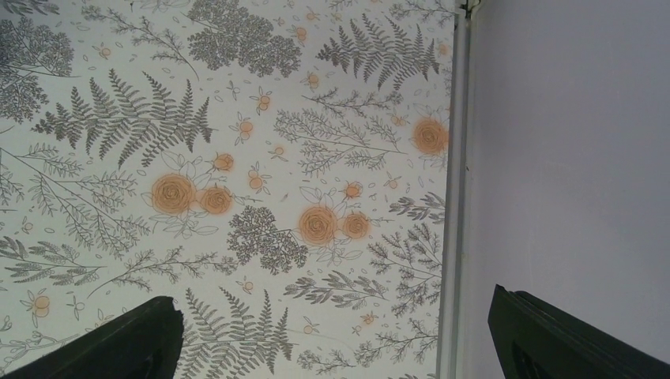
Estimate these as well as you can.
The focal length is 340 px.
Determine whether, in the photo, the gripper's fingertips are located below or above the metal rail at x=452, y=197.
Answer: Below.
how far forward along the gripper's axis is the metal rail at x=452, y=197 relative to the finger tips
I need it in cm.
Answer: 29.6cm.
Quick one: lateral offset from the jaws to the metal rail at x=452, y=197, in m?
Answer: Right: 0.129m.
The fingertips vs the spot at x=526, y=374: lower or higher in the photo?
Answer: Higher.
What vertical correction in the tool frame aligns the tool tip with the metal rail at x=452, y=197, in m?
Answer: Down: 0.107m.
